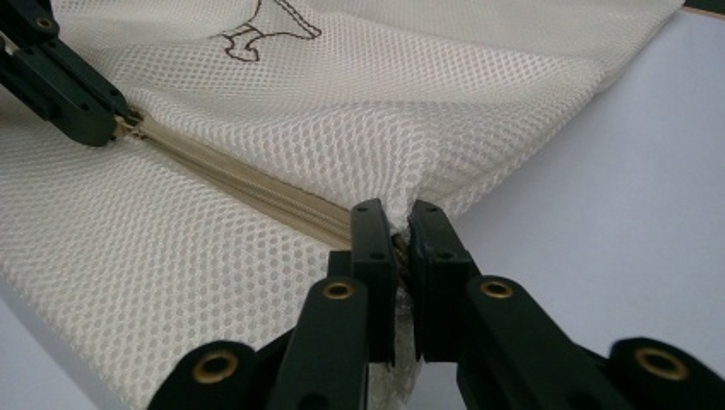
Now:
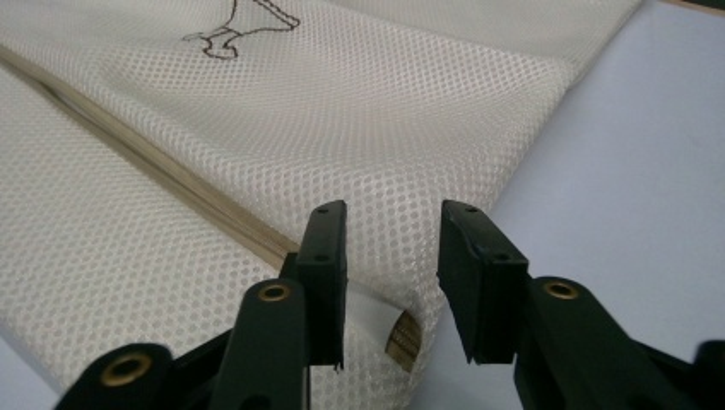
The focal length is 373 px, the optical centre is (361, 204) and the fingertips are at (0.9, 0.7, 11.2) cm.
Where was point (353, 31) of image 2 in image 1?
[374, 41]
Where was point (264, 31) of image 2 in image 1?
[286, 36]
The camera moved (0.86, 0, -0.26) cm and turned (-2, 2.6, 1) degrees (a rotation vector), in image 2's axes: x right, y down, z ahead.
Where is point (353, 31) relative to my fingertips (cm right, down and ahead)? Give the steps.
Match in image 1: (374, 41)
Lens distortion: small, but the parallax is too slight for a reliable depth
Estimated depth ≈ 26.5 cm
Right of the camera = (x − centre x) × depth ÷ focal length = (353 − 361) × 26.5 ÷ 373 = -0.6 cm
Down from the camera = (y − centre y) × depth ÷ focal length = (31 − 204) × 26.5 ÷ 373 = -12.3 cm
From the fingertips = (right, down, depth) − fingertips = (-0.6, -12.3, 26.5) − (0.9, 0.7, 11.2) = (-1.5, -13.0, 15.3) cm
If I closed now, would that point be between the fingertips? no
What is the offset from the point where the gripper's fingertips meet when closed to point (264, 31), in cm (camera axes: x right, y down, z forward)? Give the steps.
Match in image 1: (286, 36)
Lens distortion: small, but the parallax is too slight for a reliable depth
Estimated depth ≈ 27.2 cm
Right of the camera ≈ -7.2 cm
Down from the camera ≈ -12.7 cm
From the fingertips = (right, down, depth) − fingertips = (-7.2, -12.7, 27.2) − (0.9, 0.7, 11.2) = (-8.1, -13.4, 16.0) cm
If I closed now, would that point be between the fingertips? no
